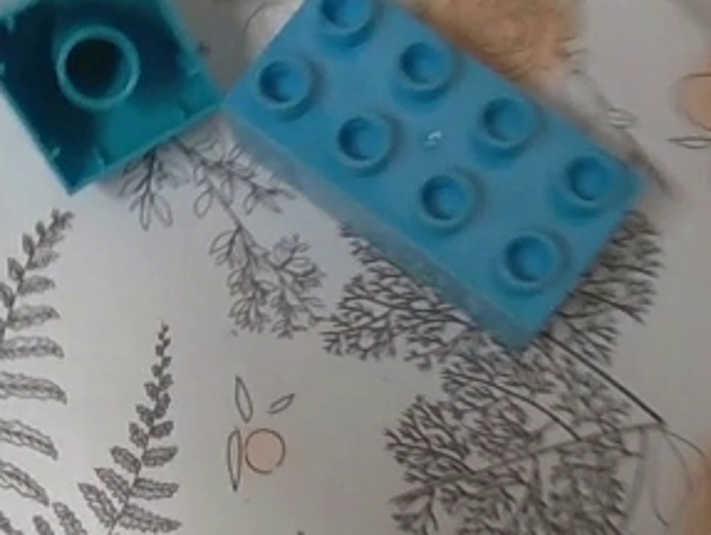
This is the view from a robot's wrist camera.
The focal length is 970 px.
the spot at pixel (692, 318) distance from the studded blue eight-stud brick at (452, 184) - 5.1 cm.
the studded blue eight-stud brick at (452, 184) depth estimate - 15.3 cm.
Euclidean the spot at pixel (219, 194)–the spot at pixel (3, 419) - 5.5 cm.
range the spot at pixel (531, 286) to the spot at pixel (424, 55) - 4.2 cm.
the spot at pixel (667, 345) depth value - 16.8 cm.
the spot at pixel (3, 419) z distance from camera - 16.7 cm.
